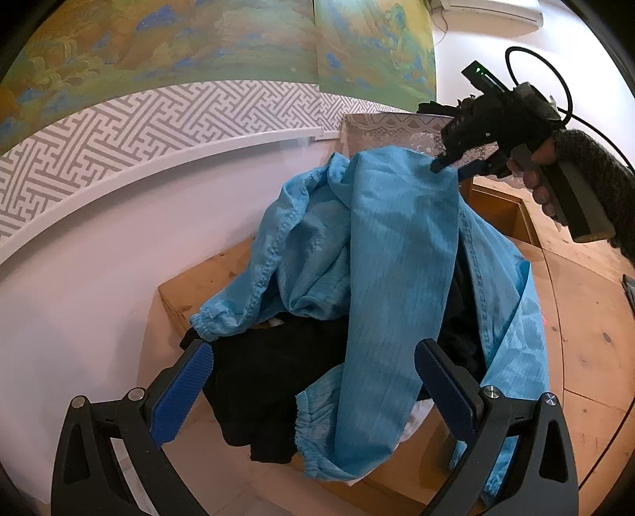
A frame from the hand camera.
- the surface at (286, 196) distance to camera (cm): 32.0
- camera range to the surface at (273, 423) (cm): 20.7
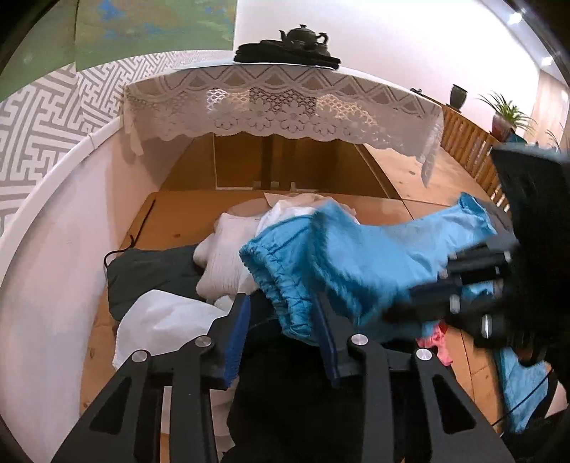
- the surface at (349, 176) distance to camera (cm): 87.0
- camera range to the surface at (278, 166) (cm): 77.6
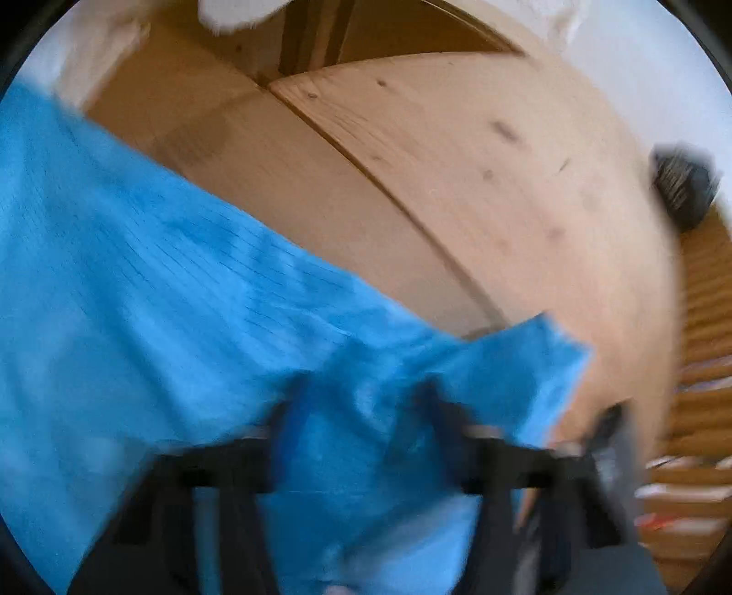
- the surface at (253, 247) distance to camera (cm): 12.7
- camera range to the surface at (441, 114) (cm): 20.3
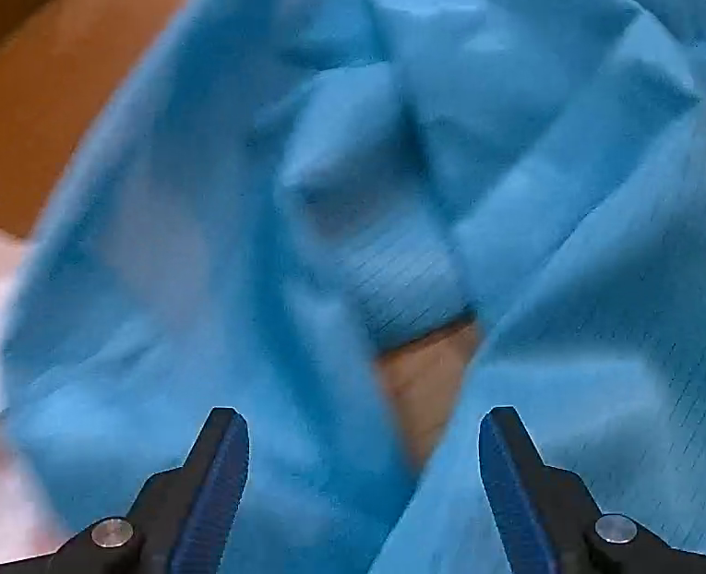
- the surface at (503, 172) distance to camera (cm): 19.5
- camera range to the surface at (252, 281) (cm): 20.4
